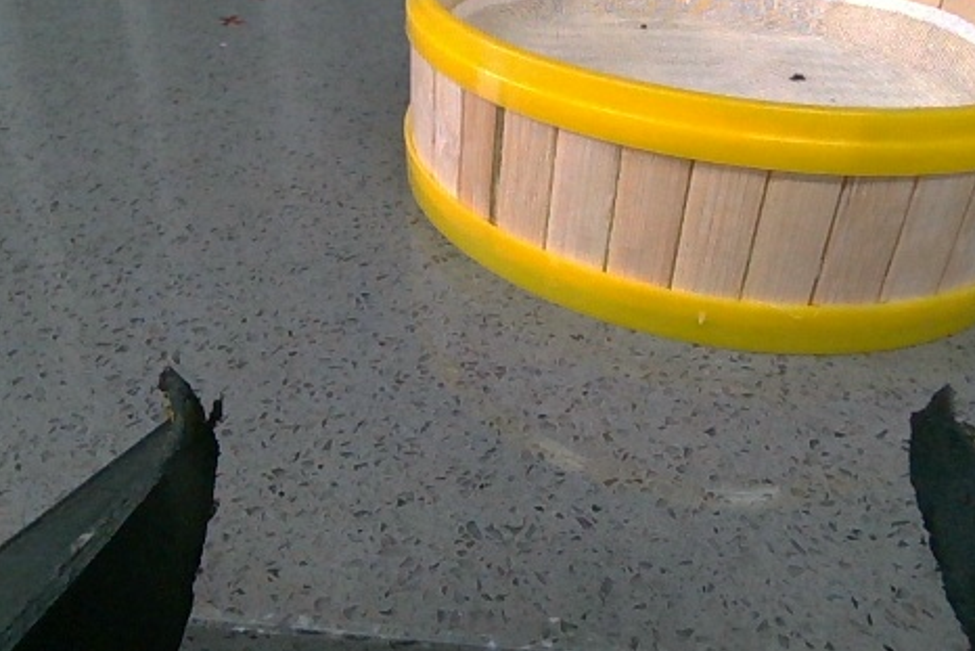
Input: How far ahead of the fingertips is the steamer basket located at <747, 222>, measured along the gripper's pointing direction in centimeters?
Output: Estimated 10.2 centimetres.
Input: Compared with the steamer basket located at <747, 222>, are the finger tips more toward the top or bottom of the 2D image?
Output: The finger tips are closer to the bottom edge than the steamer basket located at <747, 222>.
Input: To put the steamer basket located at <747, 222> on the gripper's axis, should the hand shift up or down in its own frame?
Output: Go down.
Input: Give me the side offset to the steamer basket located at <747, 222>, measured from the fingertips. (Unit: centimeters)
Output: Looks like 5.6 centimetres to the right.
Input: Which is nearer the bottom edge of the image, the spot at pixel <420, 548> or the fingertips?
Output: The spot at pixel <420, 548> is closer to the bottom edge than the fingertips.
